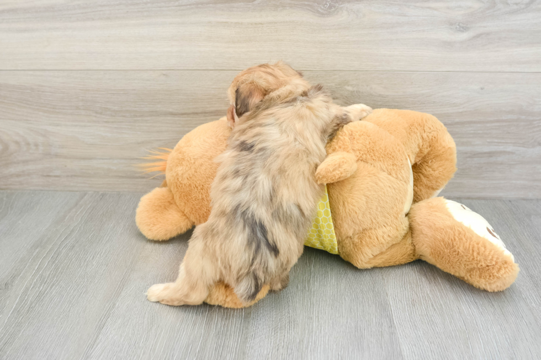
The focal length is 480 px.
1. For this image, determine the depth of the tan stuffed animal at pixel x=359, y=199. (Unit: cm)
52.3cm from the camera.
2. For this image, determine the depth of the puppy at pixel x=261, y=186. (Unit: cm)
47.9cm from the camera.
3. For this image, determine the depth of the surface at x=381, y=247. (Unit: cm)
53.7cm from the camera.
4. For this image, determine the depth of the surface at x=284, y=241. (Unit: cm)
48.0cm from the camera.
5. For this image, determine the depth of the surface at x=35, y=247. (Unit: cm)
61.4cm from the camera.
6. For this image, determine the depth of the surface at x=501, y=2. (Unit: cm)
57.5cm from the camera.
